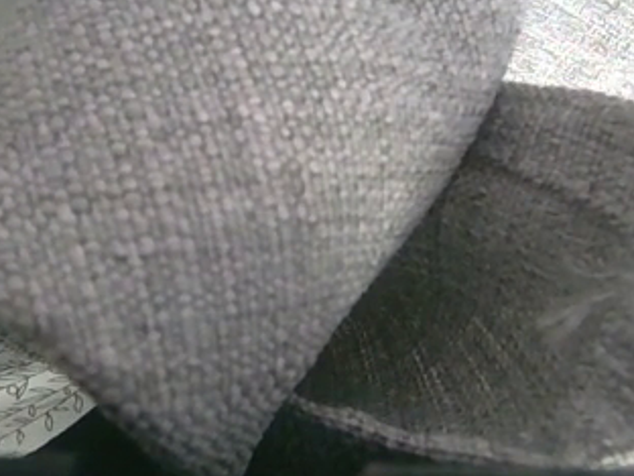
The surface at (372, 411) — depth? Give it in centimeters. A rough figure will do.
About 10 cm.
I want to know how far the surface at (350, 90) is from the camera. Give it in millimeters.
The surface at (350, 90) sits about 76 mm away.
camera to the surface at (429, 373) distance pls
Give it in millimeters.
Somewhere near 97 mm.
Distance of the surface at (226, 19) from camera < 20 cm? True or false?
true
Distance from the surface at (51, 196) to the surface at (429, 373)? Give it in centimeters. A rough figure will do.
About 5 cm, straight-line.
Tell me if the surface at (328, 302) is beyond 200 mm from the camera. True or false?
false
